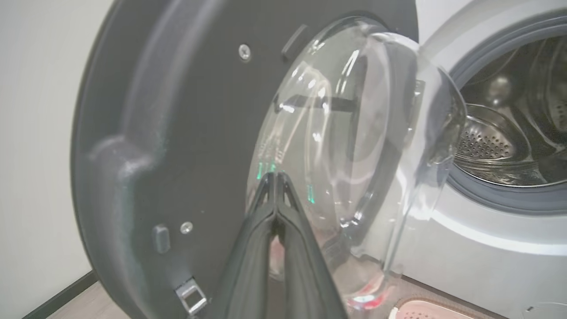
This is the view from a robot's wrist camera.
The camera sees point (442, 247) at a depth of 478 mm.
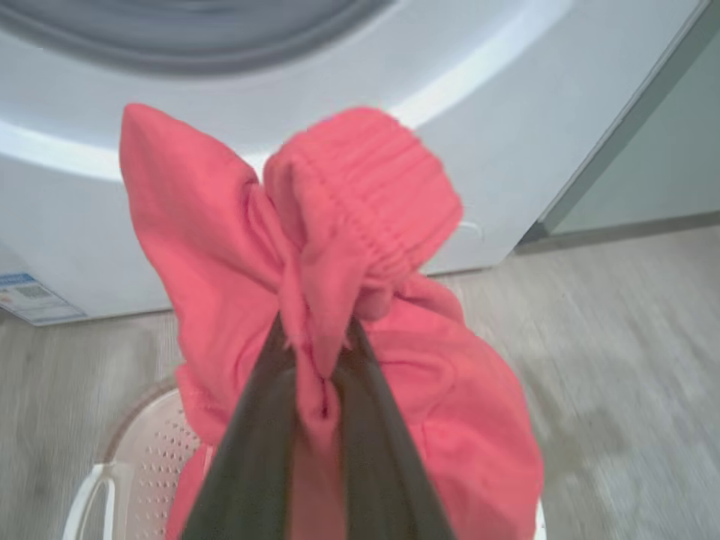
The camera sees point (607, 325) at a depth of 504 mm.
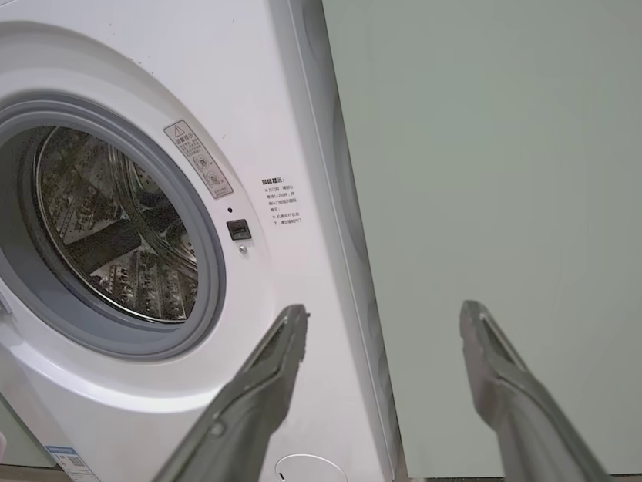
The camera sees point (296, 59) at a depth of 331 mm.
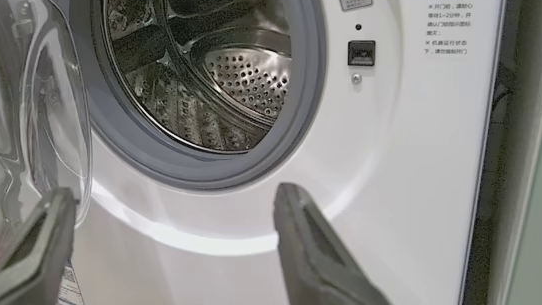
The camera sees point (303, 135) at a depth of 499 mm.
